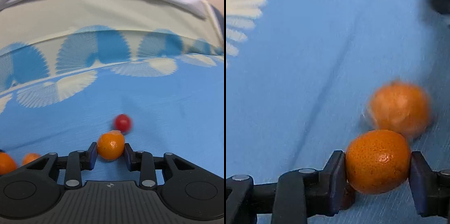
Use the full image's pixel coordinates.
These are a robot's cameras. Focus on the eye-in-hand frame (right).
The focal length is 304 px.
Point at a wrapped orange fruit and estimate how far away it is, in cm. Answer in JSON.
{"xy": [399, 108], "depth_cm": 16.9}
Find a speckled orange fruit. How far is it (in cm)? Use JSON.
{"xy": [378, 161], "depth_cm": 13.6}
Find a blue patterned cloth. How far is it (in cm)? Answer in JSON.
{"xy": [307, 41], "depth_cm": 23.8}
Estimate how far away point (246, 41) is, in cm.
25.8
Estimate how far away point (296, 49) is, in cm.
23.8
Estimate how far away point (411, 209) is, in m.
0.173
